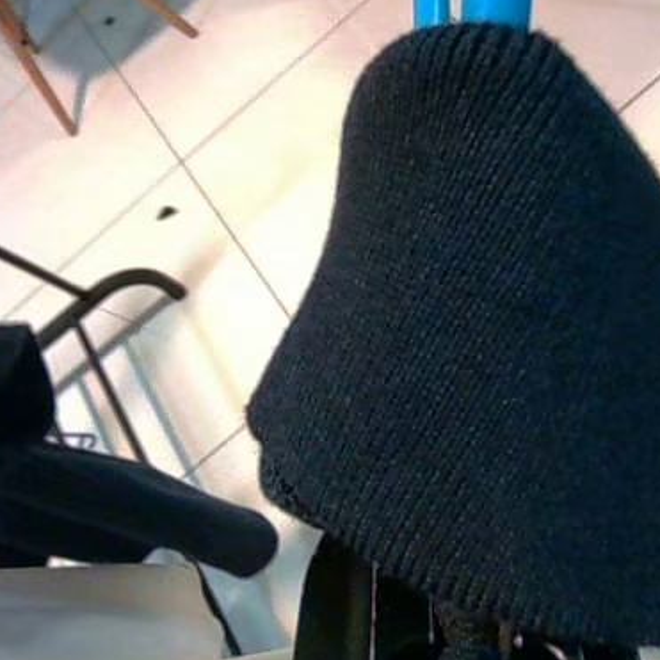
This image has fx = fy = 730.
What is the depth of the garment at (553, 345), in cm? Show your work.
Physical size ≈ 4.9 cm
Endpoints: (463, 614), (626, 128)
Size in the image = √((626 − 463)² + (614 − 128)²) = 513 px
Distance = focal length × physical size ÷ size in the image = 730 × 4.9 ÷ 513 = 7.0 cm
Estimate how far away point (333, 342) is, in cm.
7.0
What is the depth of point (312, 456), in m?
0.068
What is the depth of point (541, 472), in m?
0.064
